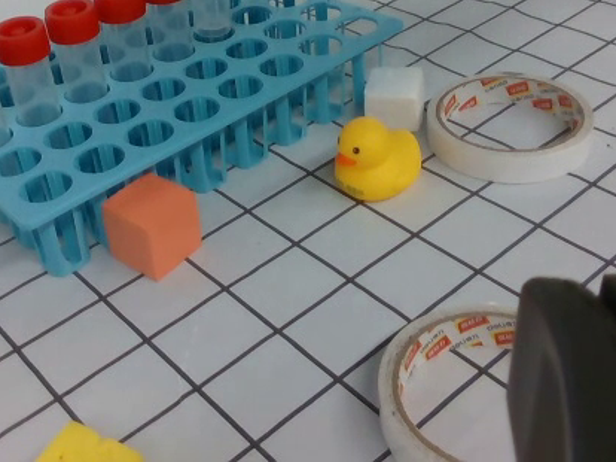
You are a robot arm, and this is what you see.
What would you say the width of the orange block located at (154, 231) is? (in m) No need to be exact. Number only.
0.05
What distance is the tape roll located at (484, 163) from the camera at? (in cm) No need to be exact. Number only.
49
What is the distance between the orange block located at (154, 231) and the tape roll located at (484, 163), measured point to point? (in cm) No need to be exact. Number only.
19
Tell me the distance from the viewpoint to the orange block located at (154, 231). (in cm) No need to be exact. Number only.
44
